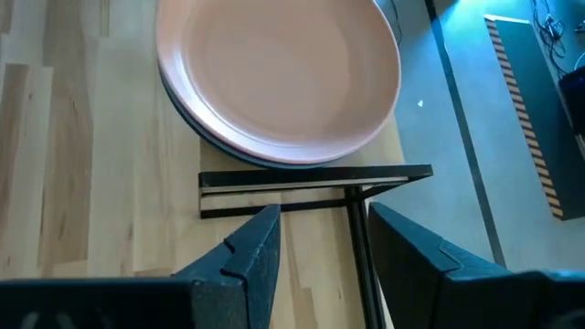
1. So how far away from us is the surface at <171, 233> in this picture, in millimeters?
Roughly 350 mm.
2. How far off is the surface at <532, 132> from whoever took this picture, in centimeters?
Roughly 204.7 cm.
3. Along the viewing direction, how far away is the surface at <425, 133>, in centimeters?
Roughly 171.2 cm.
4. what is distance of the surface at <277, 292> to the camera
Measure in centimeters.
Roughly 37.1 cm.
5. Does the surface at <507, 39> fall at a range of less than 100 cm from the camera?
No.
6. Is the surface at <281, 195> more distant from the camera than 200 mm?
Yes.
